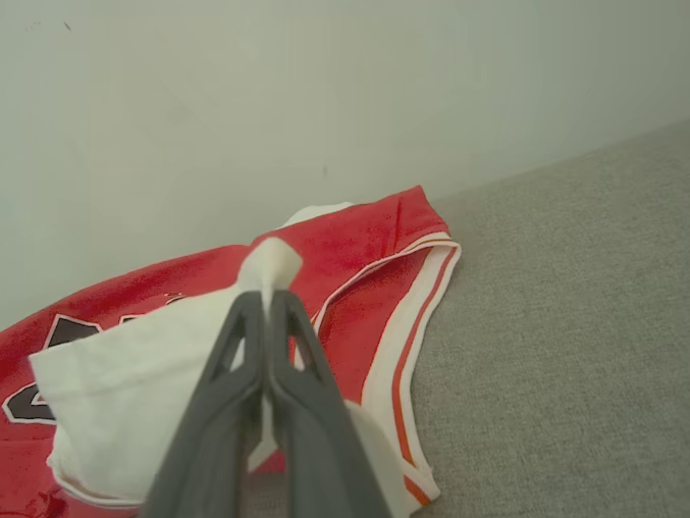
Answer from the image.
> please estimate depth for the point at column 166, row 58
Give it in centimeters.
47.2 centimeters.
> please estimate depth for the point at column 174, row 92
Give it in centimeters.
49.2 centimeters.
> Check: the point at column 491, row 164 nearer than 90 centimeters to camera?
Yes.
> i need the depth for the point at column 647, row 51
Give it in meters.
0.437 meters.
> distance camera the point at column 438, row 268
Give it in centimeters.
29.9 centimeters.
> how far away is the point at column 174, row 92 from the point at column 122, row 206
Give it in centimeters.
17.2 centimeters.
